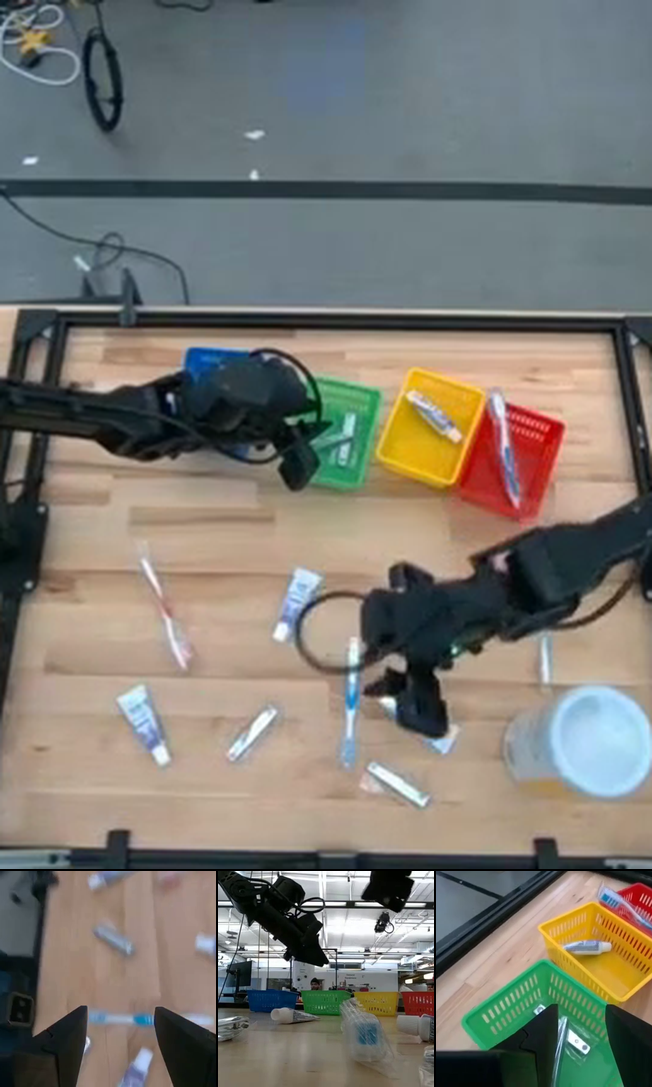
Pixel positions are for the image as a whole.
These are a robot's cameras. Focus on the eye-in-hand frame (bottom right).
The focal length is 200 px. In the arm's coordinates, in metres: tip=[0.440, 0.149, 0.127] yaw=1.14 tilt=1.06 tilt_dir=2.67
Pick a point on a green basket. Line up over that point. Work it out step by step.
Green basket: at (513, 1006)
Where the gripper would land: (567, 1076)
Error right in the picture ≈ -0.063 m
Error up in the picture ≈ 0.066 m
Picture right, in the arm's axes = (cos(yaw), sin(yaw)) = (cos(1.14), sin(1.14)) = (0.418, 0.909)
Picture up, in the arm's axes = (-sin(yaw), cos(yaw)) = (-0.909, 0.418)
Move = error right · picture right + error up · picture up = -0.063 · (0.418, 0.909) + 0.066 · (-0.909, 0.418) = (-0.086, -0.030) m
Goal = tip + move = (0.440, 0.149) + (-0.086, -0.030) = (0.354, 0.119) m
Distance to move = √((-0.086)² + (-0.030)²) = 0.091 m
Lined up before moving (within 0.02 m)? 0.091 ≥ 0.02, so no
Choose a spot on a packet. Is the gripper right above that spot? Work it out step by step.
Packet: at (573, 1042)
Where the gripper would land: (567, 1076)
Error right in the picture ≈ 0.006 m
Error up in the picture ≈ 0.034 m
Picture right, in the arm's axes = (cos(yaw), sin(yaw)) = (cos(1.14), sin(1.14)) = (0.418, 0.909)
Picture up, in the arm's axes = (-sin(yaw), cos(yaw)) = (-0.909, 0.418)
Move = error right · picture right + error up · picture up = 0.006 · (0.418, 0.909) + 0.034 · (-0.909, 0.418) = (-0.028, 0.020) m
Goal = tip + move = (0.440, 0.149) + (-0.028, 0.020) = (0.412, 0.169) m
Distance to move = √((-0.028)² + 0.020²) = 0.034 m
Lined up (within 0.02 m)? 0.034 ≥ 0.02, so no
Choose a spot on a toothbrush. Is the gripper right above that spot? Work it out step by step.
Toothbrush: at (635, 915)
Where the gripper would land: (567, 1076)
Error right in the picture ≈ 0.102 m
Error up in the picture ≈ 0.216 m
Picture right, in the arm's axes = (cos(yaw), sin(yaw)) = (cos(1.14), sin(1.14)) = (0.418, 0.909)
Picture up, in the arm's axes = (-sin(yaw), cos(yaw)) = (-0.909, 0.418)
Move = error right · picture right + error up · picture up = 0.102 · (0.418, 0.909) + 0.216 · (-0.909, 0.418) = (-0.154, 0.183) m
Goal = tip + move = (0.440, 0.149) + (-0.154, 0.183) = (0.286, 0.332) m
Distance to move = √((-0.154)² + 0.183²) = 0.239 m
Lined up (within 0.02 m)? 0.239 ≥ 0.02, so no
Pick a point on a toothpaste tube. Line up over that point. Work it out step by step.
Toothpaste tube: at (588, 946)
Where the gripper would land: (567, 1076)
Error right in the picture ≈ 0.030 m
Error up in the picture ≈ 0.170 m
Picture right, in the arm's axes = (cos(yaw), sin(yaw)) = (cos(1.14), sin(1.14)) = (0.418, 0.909)
Picture up, in the arm's axes = (-sin(yaw), cos(yaw)) = (-0.909, 0.418)
Move = error right · picture right + error up · picture up = 0.030 · (0.418, 0.909) + 0.170 · (-0.909, 0.418) = (-0.142, 0.098) m
Goal = tip + move = (0.440, 0.149) + (-0.142, 0.098) = (0.298, 0.247) m
Distance to move = √((-0.142)² + 0.098²) = 0.173 m
Lined up before moving (within 0.02 m)? 0.173 ≥ 0.02, so no
